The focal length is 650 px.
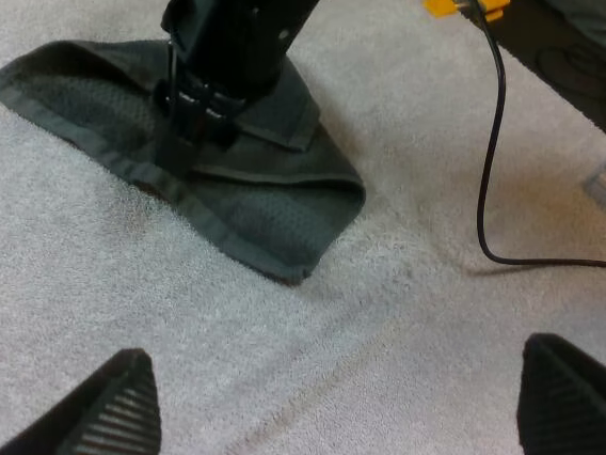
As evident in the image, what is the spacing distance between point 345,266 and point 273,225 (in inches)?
2.42

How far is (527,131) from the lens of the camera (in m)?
0.628

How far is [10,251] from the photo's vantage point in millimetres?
424

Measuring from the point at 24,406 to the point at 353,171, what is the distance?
297mm

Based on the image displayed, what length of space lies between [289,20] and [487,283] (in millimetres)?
282

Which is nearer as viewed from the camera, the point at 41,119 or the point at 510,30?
the point at 41,119

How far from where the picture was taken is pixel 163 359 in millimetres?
408

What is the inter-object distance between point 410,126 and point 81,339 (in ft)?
1.113

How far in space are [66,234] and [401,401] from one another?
0.251m

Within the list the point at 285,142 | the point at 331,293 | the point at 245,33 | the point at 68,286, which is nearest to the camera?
the point at 245,33

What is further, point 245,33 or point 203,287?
point 203,287

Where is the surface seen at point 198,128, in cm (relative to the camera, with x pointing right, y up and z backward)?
(-6.1, 5.8, -38.1)

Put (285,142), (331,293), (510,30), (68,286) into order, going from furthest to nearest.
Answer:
1. (510,30)
2. (285,142)
3. (331,293)
4. (68,286)

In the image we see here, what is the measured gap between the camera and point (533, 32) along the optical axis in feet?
3.826

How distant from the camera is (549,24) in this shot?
119.6 centimetres

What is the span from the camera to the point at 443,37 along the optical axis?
0.680 meters

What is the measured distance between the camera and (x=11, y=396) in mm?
374

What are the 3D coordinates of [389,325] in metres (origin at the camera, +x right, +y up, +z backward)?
(0.062, -0.070, -0.465)

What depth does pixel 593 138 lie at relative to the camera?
649mm

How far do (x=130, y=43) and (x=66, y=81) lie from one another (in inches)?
2.71

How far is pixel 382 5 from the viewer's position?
0.684 meters

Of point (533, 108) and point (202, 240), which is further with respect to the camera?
point (533, 108)

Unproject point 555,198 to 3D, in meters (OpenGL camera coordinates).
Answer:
(0.227, 0.026, -0.586)
